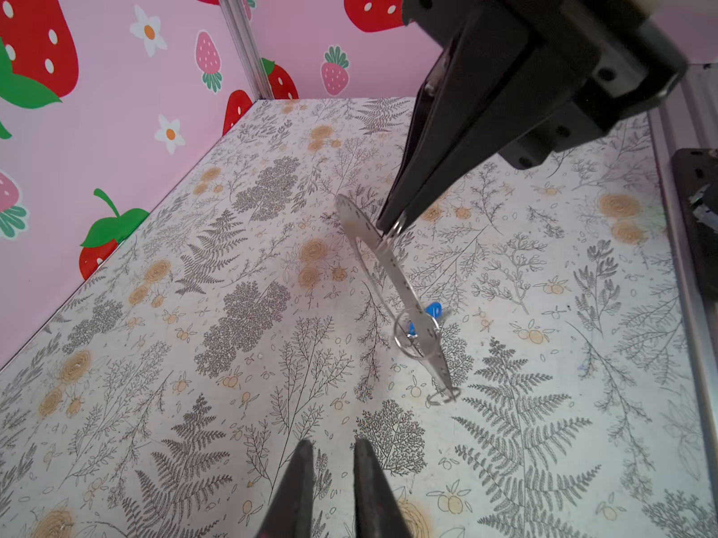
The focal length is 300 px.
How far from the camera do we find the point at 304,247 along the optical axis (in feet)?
1.33

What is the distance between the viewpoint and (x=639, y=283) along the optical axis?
31.2cm

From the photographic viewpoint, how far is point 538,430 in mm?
248

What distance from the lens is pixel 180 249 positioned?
1.460ft

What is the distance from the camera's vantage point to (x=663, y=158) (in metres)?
0.40

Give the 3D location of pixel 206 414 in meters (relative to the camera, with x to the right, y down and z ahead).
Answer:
(-0.156, 0.139, 0.289)

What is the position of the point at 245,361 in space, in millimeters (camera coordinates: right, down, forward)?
(-126, 95, 318)

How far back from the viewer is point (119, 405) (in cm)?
30.7

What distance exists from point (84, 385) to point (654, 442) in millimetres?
555

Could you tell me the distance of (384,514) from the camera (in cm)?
6.3

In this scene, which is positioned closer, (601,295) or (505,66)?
(505,66)

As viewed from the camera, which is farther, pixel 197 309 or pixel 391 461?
pixel 197 309

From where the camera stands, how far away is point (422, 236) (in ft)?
1.27

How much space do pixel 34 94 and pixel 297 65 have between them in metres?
0.48

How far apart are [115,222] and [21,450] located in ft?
1.10

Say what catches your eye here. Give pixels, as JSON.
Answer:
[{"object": "blue key", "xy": [433, 310]}, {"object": "keyring", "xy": [393, 275]}]

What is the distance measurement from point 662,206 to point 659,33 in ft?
1.10
